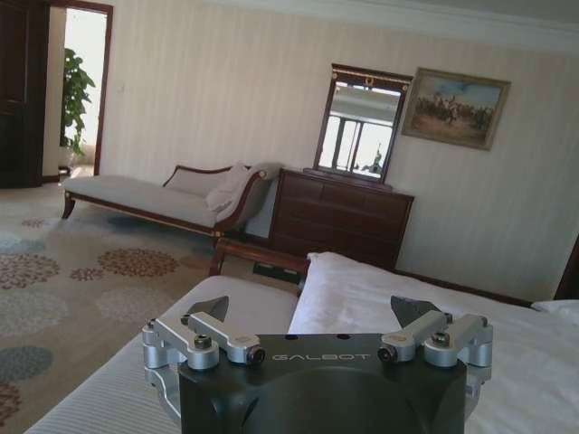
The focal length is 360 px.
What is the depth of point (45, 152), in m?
4.278
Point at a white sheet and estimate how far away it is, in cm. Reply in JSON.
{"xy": [531, 393], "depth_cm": 88.0}
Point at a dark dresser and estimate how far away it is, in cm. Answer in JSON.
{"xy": [350, 217], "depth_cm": 309.5}
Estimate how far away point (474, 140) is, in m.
3.252
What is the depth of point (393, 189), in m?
3.373
